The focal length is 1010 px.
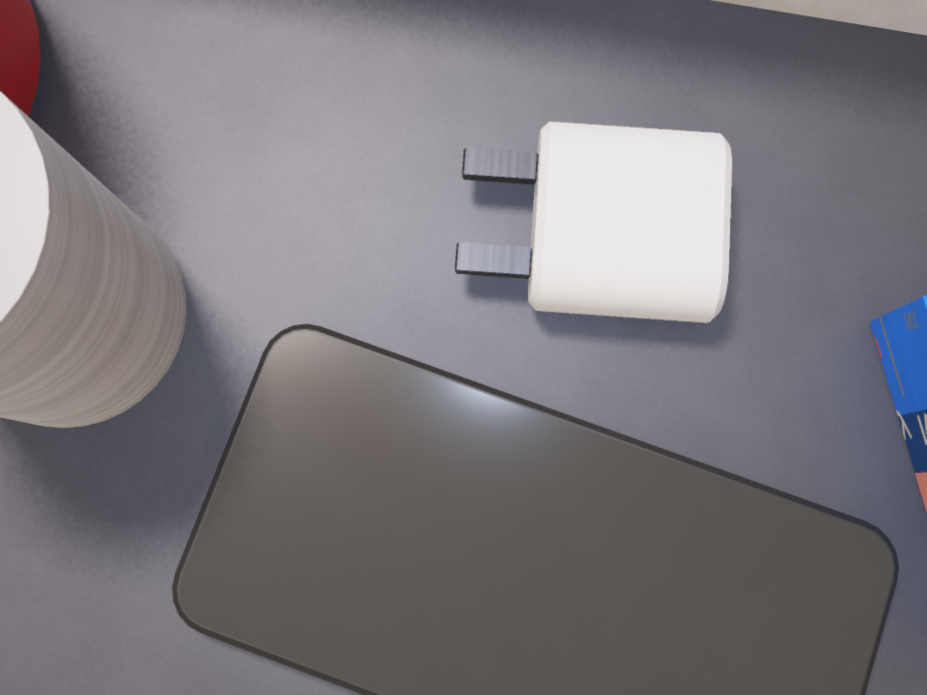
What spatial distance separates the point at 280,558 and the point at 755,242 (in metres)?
0.13

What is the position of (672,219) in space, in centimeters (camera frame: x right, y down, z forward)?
(4.5, -2.7, 21.5)

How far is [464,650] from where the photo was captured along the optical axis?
0.21 metres

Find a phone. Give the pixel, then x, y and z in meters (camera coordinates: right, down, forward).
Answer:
(511, 546), at (0.010, 0.043, 0.216)

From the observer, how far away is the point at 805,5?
0.788ft

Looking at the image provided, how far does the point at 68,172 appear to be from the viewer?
170 millimetres

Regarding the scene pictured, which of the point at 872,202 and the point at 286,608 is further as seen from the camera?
the point at 872,202

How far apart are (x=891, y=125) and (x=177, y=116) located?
170 mm

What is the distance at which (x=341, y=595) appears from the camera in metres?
0.21

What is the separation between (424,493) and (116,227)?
0.274 ft

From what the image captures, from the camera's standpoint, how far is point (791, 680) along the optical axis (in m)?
0.21

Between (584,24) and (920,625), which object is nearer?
(920,625)

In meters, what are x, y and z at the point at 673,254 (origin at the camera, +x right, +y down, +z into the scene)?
(0.045, -0.020, 0.214)

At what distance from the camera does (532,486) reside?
0.716ft

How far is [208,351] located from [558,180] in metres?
0.09

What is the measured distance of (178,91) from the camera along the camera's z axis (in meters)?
0.24

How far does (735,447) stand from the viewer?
0.23 meters
